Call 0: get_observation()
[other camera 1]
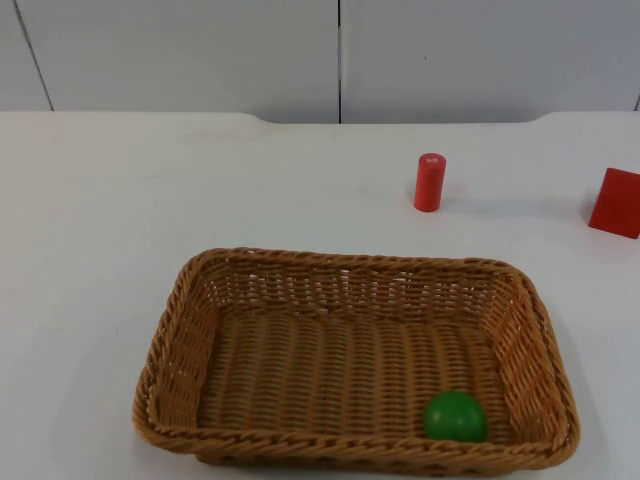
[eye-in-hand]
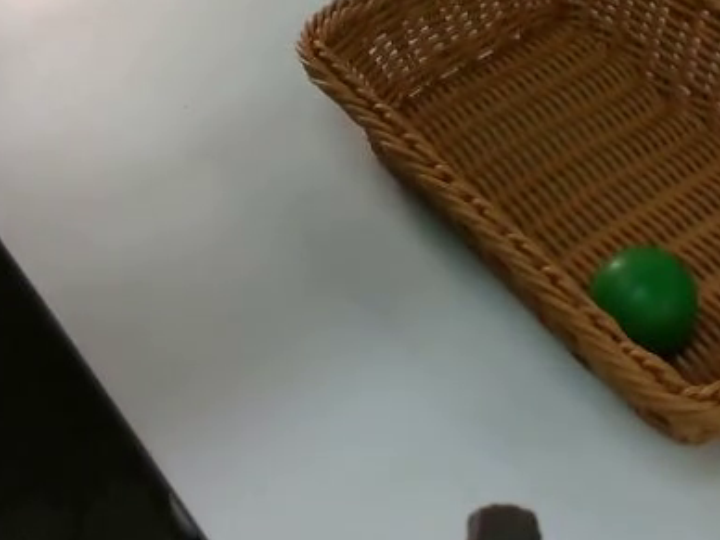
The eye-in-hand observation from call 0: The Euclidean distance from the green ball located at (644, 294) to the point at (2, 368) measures 114.6 centimetres.
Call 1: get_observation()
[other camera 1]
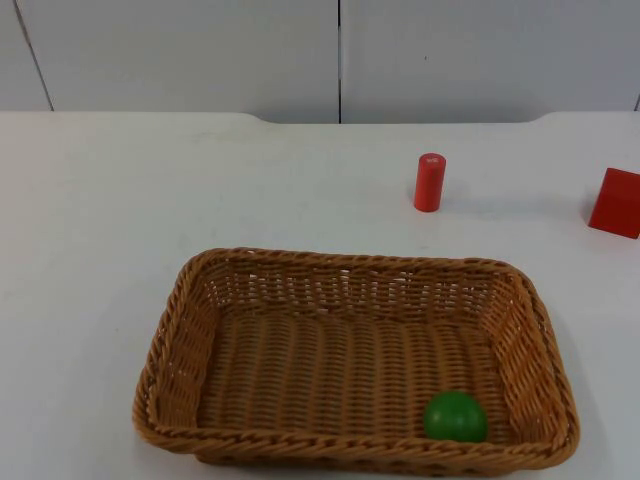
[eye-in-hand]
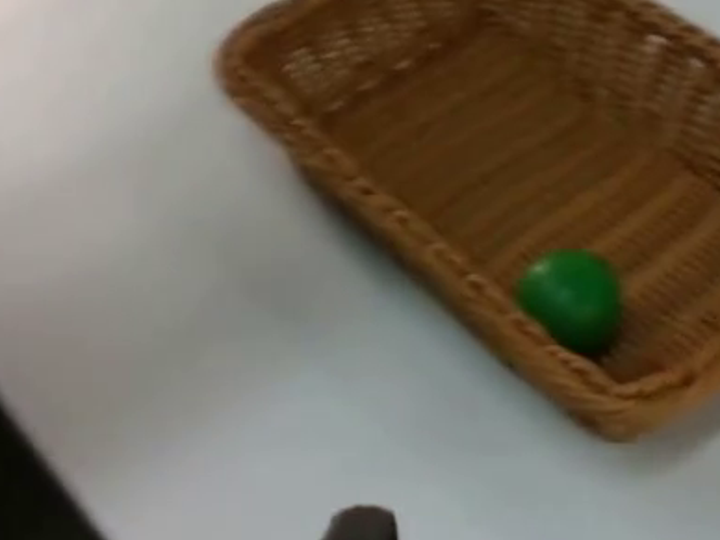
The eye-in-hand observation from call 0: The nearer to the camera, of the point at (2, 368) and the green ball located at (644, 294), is the green ball located at (644, 294).
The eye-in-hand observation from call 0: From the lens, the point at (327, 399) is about 46.8 centimetres away.
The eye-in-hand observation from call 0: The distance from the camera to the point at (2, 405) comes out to 138.9 centimetres.
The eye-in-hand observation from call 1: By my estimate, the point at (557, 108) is 56.3 centimetres from the camera.
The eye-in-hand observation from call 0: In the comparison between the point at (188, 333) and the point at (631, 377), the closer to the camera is the point at (631, 377).
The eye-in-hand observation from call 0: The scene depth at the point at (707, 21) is 52.9 centimetres.
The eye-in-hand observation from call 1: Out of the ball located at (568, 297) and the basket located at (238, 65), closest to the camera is the ball.
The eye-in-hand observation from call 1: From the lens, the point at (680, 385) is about 38.2 centimetres away.
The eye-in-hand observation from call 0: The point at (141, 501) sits 128.0 centimetres from the camera.
